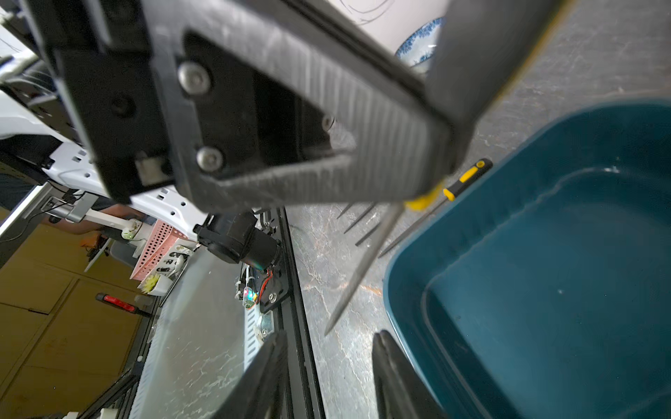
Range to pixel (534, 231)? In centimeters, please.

21.7cm

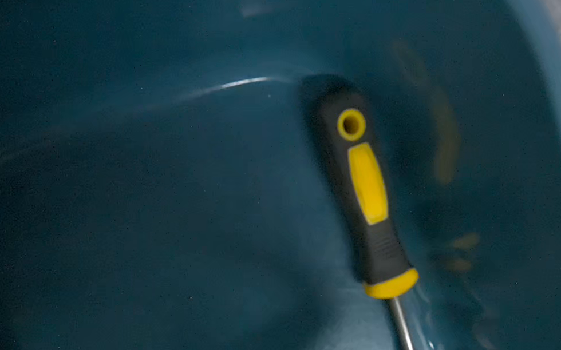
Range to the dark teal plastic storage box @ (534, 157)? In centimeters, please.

7.2cm

